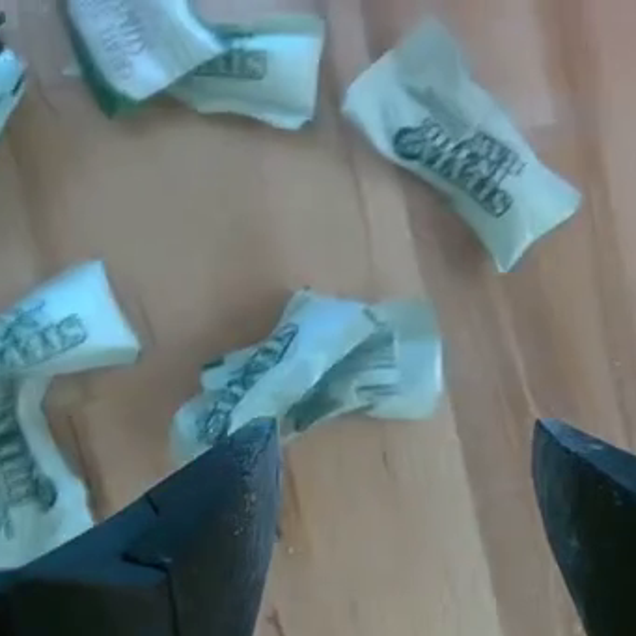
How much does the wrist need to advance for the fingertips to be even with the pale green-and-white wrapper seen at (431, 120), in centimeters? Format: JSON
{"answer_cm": 6.8}
